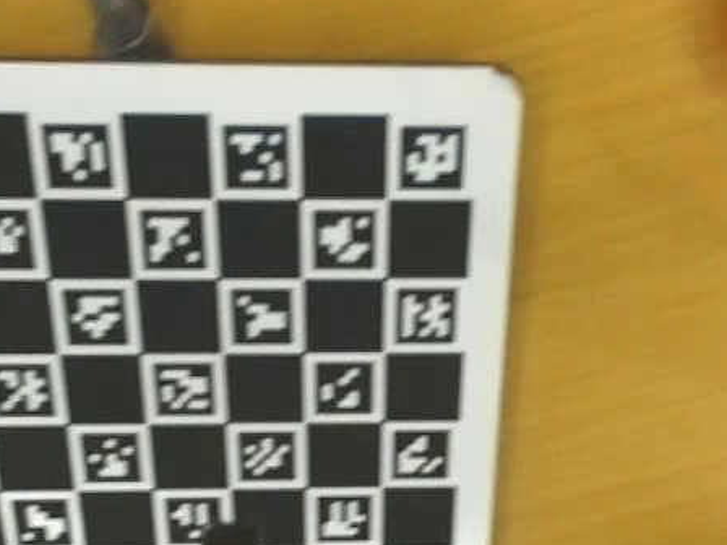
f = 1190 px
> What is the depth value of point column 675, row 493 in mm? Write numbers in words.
Three hundred thirty-two millimetres
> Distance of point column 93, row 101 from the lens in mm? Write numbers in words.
Two hundred sixty-eight millimetres
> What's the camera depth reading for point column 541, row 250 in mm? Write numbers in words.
Three hundred six millimetres
